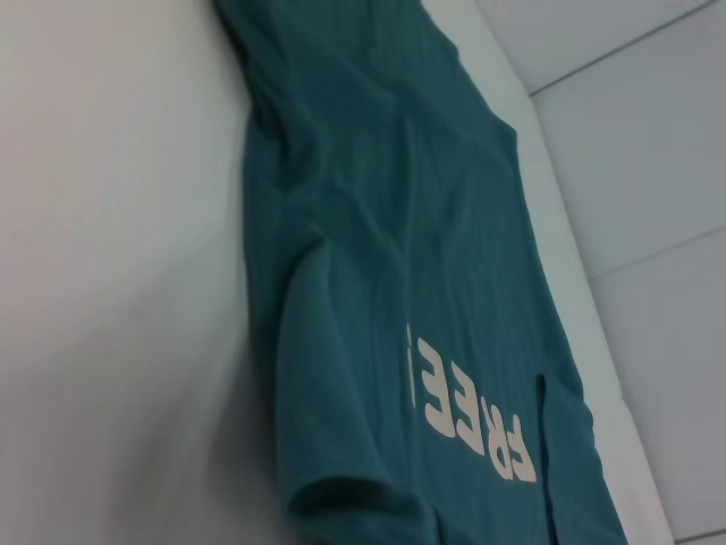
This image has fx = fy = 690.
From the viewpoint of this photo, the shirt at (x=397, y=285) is three hundred sixty millimetres away.
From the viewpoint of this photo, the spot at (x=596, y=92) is one thousand one hundred fifty-six millimetres away.
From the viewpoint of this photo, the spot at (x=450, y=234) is five hundred ten millimetres away.
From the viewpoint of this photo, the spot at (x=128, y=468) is one hundred eighty-nine millimetres away.
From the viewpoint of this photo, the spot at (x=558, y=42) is one thousand one hundred thirty-one millimetres away.
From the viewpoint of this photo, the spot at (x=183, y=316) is two hundred thirty-one millimetres away.
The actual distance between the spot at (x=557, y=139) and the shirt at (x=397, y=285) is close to nine hundred one millimetres.
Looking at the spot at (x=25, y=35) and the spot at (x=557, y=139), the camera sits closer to the spot at (x=25, y=35).
